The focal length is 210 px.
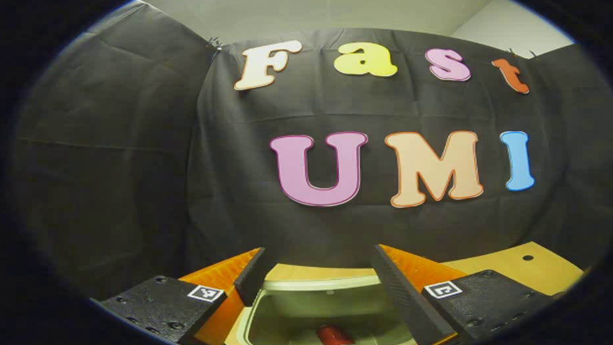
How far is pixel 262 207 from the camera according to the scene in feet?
2.434

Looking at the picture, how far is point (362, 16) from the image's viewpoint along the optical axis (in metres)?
1.579

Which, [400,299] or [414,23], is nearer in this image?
[400,299]

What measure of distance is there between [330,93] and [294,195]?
1.378 ft

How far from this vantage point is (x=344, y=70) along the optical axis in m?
0.682

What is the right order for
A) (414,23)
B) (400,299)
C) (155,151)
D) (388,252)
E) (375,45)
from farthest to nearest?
(414,23)
(375,45)
(155,151)
(388,252)
(400,299)

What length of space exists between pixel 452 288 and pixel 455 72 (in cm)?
91.2

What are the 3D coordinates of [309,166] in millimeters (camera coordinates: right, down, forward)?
(10, -20, 669)

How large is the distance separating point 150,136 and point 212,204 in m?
0.380

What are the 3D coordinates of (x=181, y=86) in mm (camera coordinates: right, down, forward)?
(-508, -382, 655)

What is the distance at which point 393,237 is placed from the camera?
634mm

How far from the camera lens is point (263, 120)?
70.1 centimetres

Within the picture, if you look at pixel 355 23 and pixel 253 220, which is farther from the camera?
pixel 355 23

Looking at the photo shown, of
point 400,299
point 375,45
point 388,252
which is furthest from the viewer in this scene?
point 375,45

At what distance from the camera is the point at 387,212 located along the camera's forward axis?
0.623 meters

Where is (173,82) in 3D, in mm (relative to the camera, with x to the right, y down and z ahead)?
(-521, -383, 605)

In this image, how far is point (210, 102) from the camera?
77.0 centimetres

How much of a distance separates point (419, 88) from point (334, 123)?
360mm

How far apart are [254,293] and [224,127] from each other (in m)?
0.750

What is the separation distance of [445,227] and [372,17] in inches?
94.77

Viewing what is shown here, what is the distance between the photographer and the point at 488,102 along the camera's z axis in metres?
0.527

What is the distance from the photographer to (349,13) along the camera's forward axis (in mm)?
1550

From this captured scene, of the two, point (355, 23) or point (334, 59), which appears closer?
point (334, 59)
